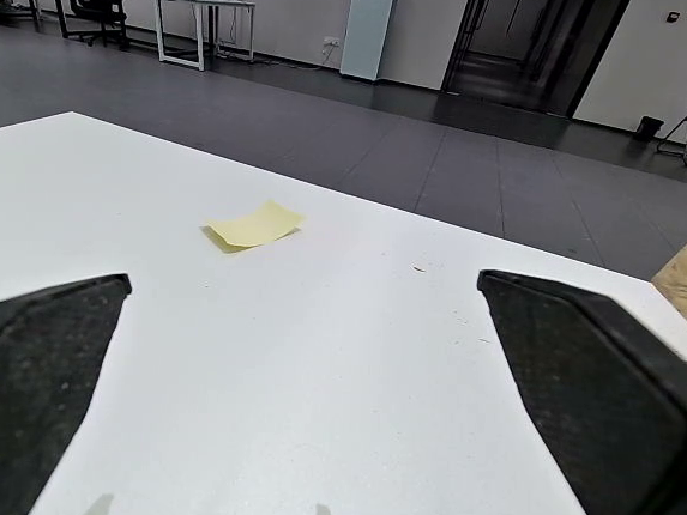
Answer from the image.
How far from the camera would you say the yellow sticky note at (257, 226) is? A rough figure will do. 36 cm.
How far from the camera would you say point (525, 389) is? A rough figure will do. 8 cm.
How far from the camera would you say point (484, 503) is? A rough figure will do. 17 cm.
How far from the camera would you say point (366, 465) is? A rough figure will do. 18 cm.
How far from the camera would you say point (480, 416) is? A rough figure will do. 22 cm.
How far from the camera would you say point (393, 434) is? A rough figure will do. 20 cm.
